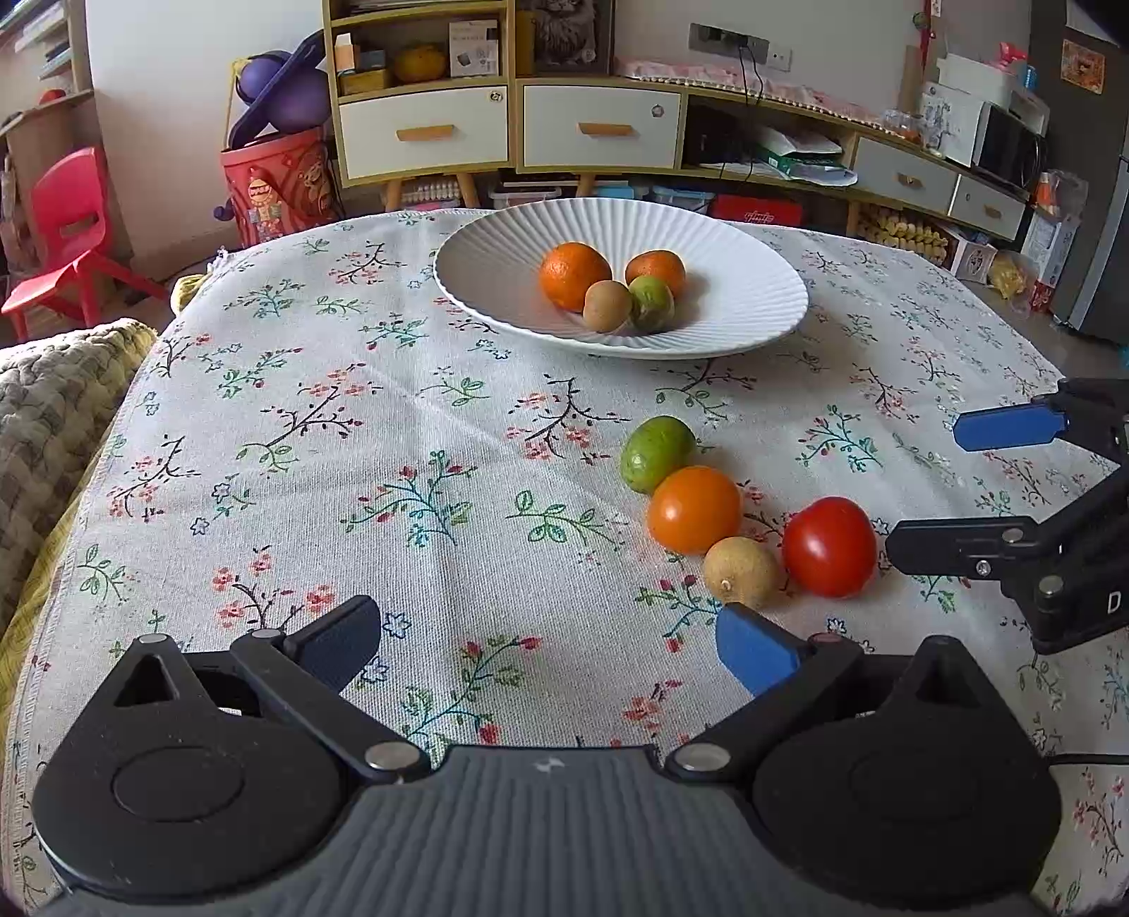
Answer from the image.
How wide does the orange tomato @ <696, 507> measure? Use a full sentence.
The estimated width of the orange tomato @ <696, 507> is 1.4 inches.
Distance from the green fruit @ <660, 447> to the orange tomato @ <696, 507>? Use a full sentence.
The straight-line distance between the orange tomato @ <696, 507> and the green fruit @ <660, 447> is 1.2 inches.
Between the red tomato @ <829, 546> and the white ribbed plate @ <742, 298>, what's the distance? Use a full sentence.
The distance from the red tomato @ <829, 546> to the white ribbed plate @ <742, 298> is 6.8 inches.
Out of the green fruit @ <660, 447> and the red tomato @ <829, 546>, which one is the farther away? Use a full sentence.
Measured from the camera, the farther of the green fruit @ <660, 447> and the red tomato @ <829, 546> is the green fruit.
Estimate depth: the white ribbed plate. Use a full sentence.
The z-distance from the camera to the white ribbed plate is 10.8 inches.
